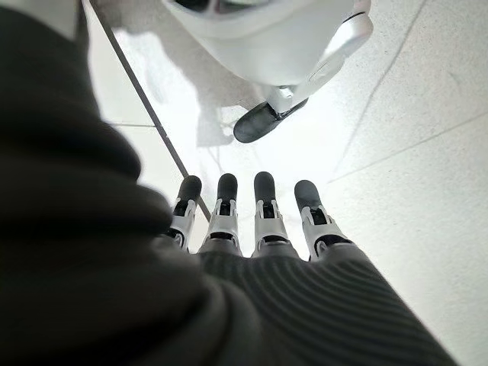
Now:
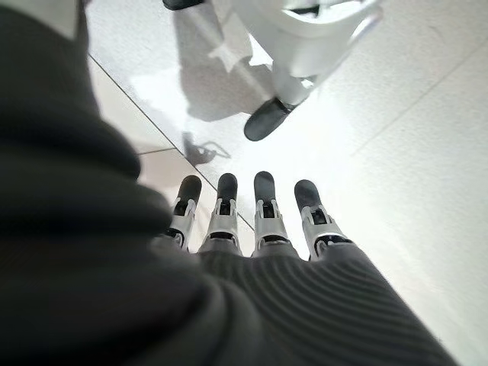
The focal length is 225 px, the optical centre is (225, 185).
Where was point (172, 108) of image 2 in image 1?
[165, 86]
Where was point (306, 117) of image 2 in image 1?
[296, 132]
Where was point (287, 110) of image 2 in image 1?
[279, 117]
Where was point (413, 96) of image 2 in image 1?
[411, 139]
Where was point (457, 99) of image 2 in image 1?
[455, 154]
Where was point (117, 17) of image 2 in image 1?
out of view
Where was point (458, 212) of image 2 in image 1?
[421, 266]
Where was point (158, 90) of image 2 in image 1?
[155, 64]
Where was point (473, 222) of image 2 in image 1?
[433, 280]
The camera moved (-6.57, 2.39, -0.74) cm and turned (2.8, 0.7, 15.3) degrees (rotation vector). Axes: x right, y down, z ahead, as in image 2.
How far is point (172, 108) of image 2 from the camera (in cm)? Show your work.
In image 1: (165, 86)
Lens distortion: small
Without the rotation = (165, 86) rotated by (-2.8, -0.7, -15.3) degrees = (141, 118)
Parallax in x = 141 - 172 = -31 px
Pixels from centre = 141 - 225 = -84 px
Depth = (focal length * move right - pixels from centre * move ahead) / parallax = (225 * (-6.57) - (-84) * (-0.74)) / (-31) = (-1478.25 - 62.16) / (-31) = -1540.41 / (-31) = 49.7 cm
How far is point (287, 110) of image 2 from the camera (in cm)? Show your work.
In image 1: (279, 117)
Lens distortion: small
Without the rotation = (279, 117) rotated by (-2.8, -0.7, -15.3) degrees = (257, 118)
Parallax in x = 257 - 287 = -30 px
Pixels from centre = 257 - 225 = 32 px
Depth = (focal length * move right - pixels from centre * move ahead) / parallax = (225 * (-6.57) - 32 * (-0.74)) / (-30) = (-1478.25 - (-23.68)) / (-30) = -1454.57 / (-30) = 48.5 cm
